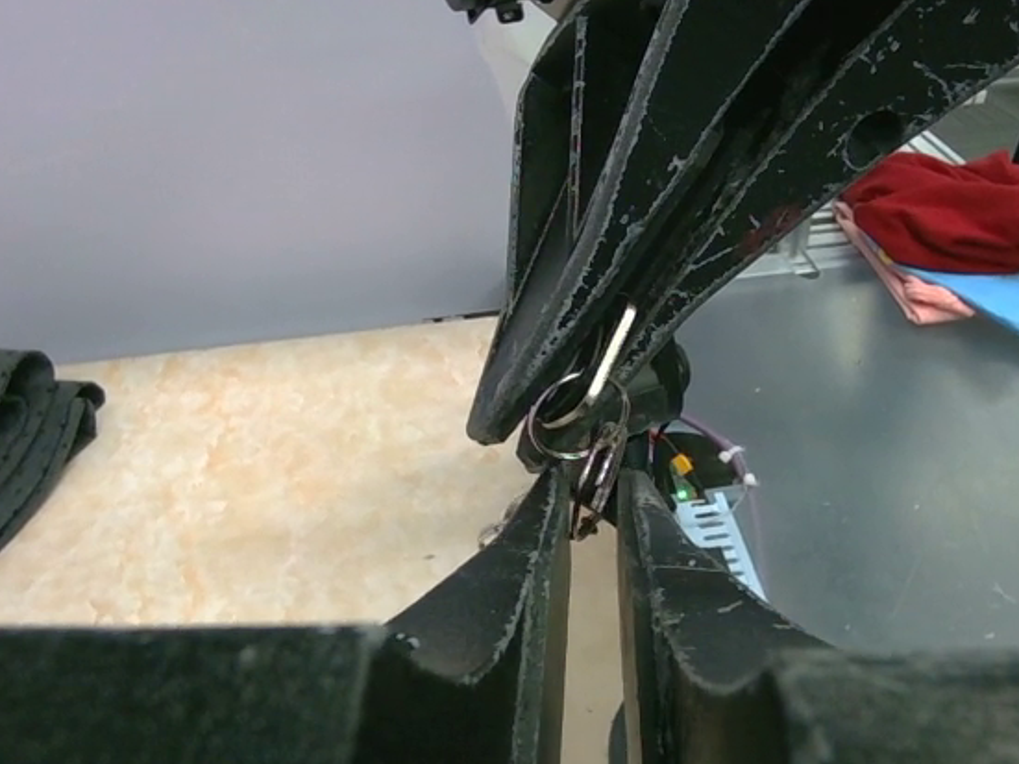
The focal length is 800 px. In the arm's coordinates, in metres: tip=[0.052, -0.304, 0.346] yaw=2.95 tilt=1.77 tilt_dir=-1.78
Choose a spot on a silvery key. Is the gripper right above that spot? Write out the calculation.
Silvery key: at (613, 339)
Where the gripper would land: (593, 494)
Offset right in the picture ≈ 0.005 m
Offset up in the picture ≈ 0.002 m
Picture right, in the arm's axes = (cos(yaw), sin(yaw)) = (cos(2.95), sin(2.95)) = (-0.982, 0.190)
Picture up, in the arm's axes = (-sin(yaw), cos(yaw)) = (-0.190, -0.982)
Move = offset right · picture right + offset up · picture up = 0.005 · (-0.982, 0.190) + 0.002 · (-0.190, -0.982) = (-0.005, -0.001) m
Goal = tip + move = (0.052, -0.304) + (-0.005, -0.001) = (0.047, -0.305) m
Length of the move = √((-0.005)² + (-0.001)²) = 0.005 m
Lined up (within 0.02 m)? 0.005 < 0.02, so yes
